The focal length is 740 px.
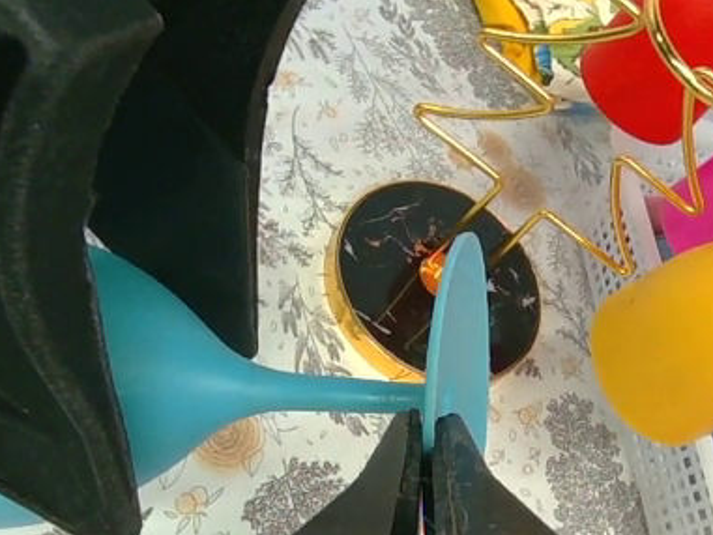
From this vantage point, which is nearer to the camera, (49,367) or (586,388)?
(49,367)

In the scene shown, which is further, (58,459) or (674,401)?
(674,401)

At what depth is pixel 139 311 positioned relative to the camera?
0.17 meters

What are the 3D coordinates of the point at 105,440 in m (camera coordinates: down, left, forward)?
(0.032, 0.046, 0.139)

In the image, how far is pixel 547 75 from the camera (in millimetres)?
614

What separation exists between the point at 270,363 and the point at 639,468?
0.856ft

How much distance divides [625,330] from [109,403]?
0.25m

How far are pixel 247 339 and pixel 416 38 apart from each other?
47.7 centimetres

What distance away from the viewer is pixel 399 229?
494mm

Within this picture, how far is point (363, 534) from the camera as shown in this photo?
0.08 metres

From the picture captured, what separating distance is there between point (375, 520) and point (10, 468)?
9.0cm

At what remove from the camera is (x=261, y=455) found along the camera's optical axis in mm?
408

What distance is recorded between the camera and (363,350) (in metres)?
0.46

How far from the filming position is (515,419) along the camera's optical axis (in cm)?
47.7

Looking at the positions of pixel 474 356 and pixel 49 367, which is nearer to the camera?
pixel 49 367

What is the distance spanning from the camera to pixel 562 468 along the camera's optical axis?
0.47 metres

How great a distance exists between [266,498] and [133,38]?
340 millimetres

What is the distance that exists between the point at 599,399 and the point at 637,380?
0.674 ft

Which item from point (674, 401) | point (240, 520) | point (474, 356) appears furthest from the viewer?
point (240, 520)

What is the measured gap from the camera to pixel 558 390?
0.50 m

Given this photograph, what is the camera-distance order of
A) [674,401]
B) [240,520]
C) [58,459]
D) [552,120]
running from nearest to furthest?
[58,459], [674,401], [240,520], [552,120]

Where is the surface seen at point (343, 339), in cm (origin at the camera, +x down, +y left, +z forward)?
(4.6, 0.8, 46.2)

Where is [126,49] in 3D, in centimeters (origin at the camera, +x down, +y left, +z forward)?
(-2.6, 2.8, 9.5)
